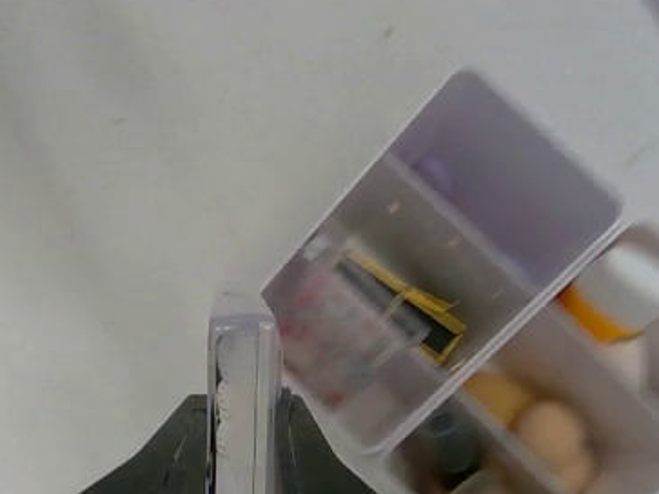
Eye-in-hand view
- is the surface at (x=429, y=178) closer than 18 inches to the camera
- yep
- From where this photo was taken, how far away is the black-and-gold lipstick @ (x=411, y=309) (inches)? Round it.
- Estimated at 14 inches.
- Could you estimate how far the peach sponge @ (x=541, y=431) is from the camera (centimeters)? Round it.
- The camera is 35 centimeters from the peach sponge @ (x=541, y=431).
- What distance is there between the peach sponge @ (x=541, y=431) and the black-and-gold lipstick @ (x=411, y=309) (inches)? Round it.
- About 3 inches.
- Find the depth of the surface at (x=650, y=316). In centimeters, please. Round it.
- The camera is 31 centimeters from the surface at (x=650, y=316).
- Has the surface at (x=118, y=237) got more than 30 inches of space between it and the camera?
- nope
